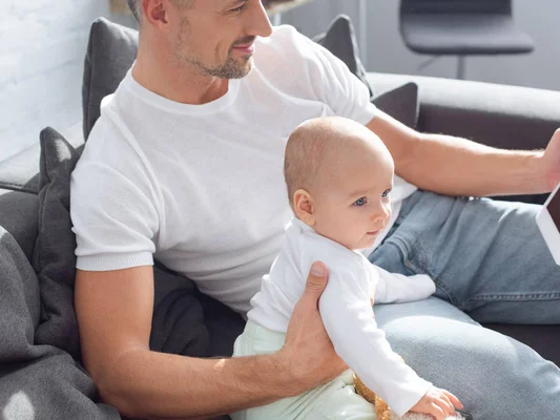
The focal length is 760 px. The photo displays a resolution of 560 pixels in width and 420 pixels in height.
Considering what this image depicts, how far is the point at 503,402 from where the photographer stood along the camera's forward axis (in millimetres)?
1161

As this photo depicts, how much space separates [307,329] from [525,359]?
1.18 feet

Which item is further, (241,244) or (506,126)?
(506,126)

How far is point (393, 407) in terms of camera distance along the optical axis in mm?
1067

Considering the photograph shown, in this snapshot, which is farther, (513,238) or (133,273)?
(513,238)

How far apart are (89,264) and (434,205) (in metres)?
0.75

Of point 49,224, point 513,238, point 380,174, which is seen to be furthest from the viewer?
point 513,238

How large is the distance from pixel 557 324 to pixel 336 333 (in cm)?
64

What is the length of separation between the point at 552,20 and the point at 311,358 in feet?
9.65

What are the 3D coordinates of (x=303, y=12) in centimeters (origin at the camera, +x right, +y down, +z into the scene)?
(12, -104, 398)

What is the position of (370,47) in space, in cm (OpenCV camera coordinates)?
(48, -85, 399)

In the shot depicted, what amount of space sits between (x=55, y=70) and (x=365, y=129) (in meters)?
2.03

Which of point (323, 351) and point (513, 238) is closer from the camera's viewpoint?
point (323, 351)

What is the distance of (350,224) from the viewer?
1.12 meters

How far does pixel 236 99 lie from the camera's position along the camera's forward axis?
148cm

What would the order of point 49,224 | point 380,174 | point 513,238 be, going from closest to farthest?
point 380,174
point 49,224
point 513,238

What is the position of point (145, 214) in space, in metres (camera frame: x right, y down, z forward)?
(-0.23, 0.01, 1.32)

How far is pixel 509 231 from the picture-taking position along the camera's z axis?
5.15 feet

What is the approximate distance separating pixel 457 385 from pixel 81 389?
580 millimetres

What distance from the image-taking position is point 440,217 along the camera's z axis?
5.26 feet

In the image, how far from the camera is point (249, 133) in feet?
4.80

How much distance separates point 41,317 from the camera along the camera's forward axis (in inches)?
49.4

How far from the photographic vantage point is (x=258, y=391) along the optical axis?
3.87 feet
